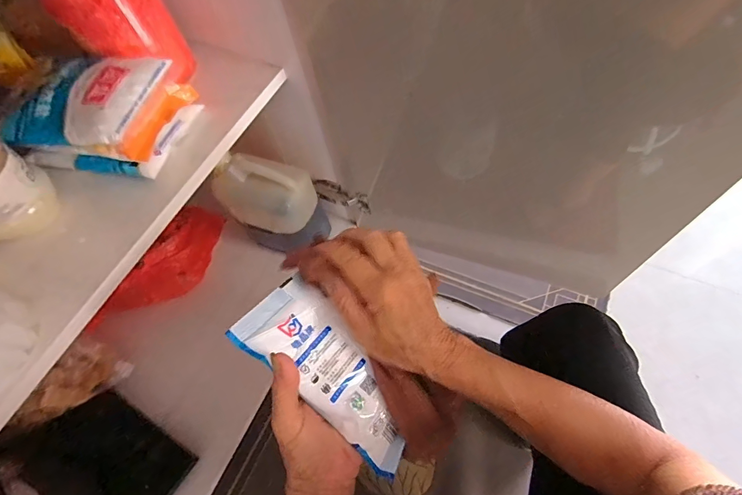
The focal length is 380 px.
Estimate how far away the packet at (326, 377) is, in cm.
30.7
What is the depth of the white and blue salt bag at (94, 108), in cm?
38.2
